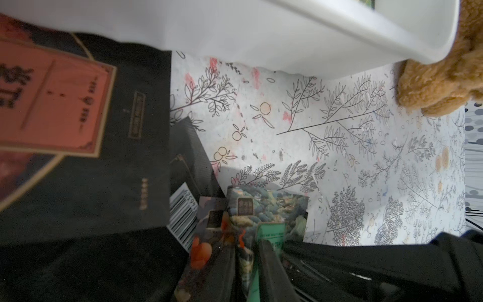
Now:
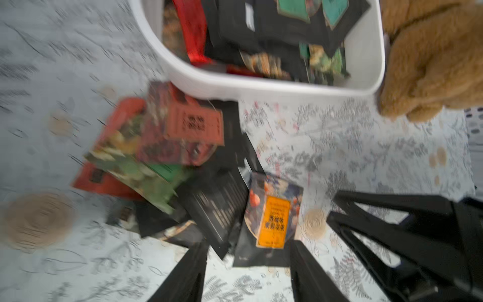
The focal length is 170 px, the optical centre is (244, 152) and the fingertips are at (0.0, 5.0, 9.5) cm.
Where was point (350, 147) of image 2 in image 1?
[361, 150]
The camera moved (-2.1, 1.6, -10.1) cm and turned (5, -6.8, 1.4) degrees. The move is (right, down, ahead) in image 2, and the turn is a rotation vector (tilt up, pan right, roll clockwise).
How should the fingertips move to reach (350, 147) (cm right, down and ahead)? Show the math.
Match in image 1: (361, 150)
Lens distortion: small
Without the rotation = (361, 150) rotated by (-5, 6.8, -1.4) degrees = (394, 162)
Disparity in x = 394 − 350 = 44 px
Pixels from centre = 394 − 244 = 150 px
Depth = (focal length × move right − pixels from centre × move ahead) ÷ disparity = (170 × (-2.1) − 150 × (-10.1)) ÷ 44 = (-357 − (-1515)) ÷ 44 = 1158 ÷ 44 = 26.3 cm
Right of the camera = (x − centre x) × depth ÷ focal length = (350 − 244) × 26.3 ÷ 170 = 16.4 cm
Down from the camera = (y − centre y) × depth ÷ focal length = (147 − 152) × 26.3 ÷ 170 = -0.8 cm
From the fingertips = (right, down, depth) − fingertips = (16.4, -0.8, 26.3) − (0.0, 5.0, 9.5) = (16.4, -5.8, 16.8) cm
Between the fingers? no
